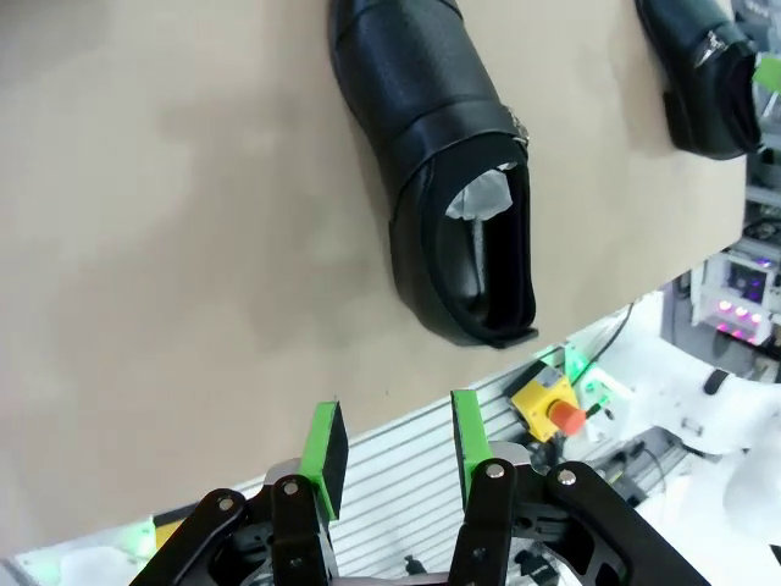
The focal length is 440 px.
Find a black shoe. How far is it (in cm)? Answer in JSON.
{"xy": [413, 79], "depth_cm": 21.0}
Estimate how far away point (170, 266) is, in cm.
24.3
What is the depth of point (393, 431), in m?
0.53
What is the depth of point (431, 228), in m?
0.21
